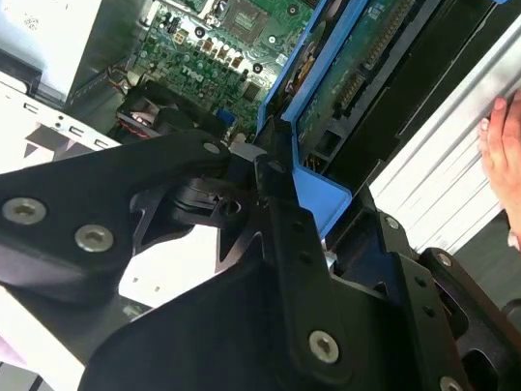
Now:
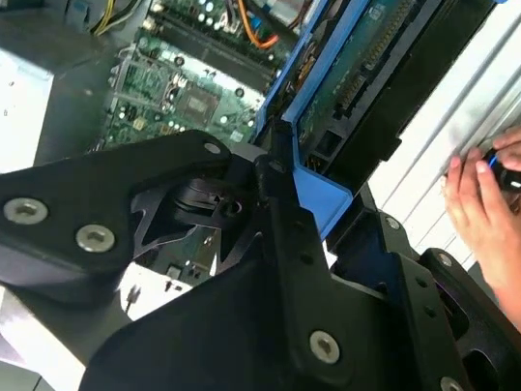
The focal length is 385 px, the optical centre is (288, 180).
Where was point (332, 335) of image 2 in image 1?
on the gripper
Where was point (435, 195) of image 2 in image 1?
[473, 139]
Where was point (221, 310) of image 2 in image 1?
on the gripper
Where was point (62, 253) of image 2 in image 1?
on the gripper
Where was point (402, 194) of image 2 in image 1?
[440, 136]
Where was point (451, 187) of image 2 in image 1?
[494, 130]
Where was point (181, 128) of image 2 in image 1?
[224, 46]
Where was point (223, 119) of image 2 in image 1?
[271, 39]
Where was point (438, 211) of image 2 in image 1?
[473, 157]
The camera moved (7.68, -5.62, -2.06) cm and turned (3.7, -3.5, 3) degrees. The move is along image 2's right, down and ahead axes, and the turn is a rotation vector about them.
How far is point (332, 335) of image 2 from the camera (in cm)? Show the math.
In image 1: it moves with the camera, so can't triangulate
Estimated depth: about 6.5 cm
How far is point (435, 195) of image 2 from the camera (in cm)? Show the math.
In image 1: (473, 139)
Lens distortion: small
Without the rotation = (473, 139) rotated by (-3.7, 3.5, -3) degrees = (500, 153)
Parallax in x = 500 - 435 = 65 px
Pixels from centre = 500 - 288 = 212 px
Depth = (focal length * move right - pixels from centre * move ahead) / parallax = (385 * 7.68 - 212 * (-2.06)) / 65 = (2956.8 - (-436.72)) / 65 = 3393.52 / 65 = 52.2 cm
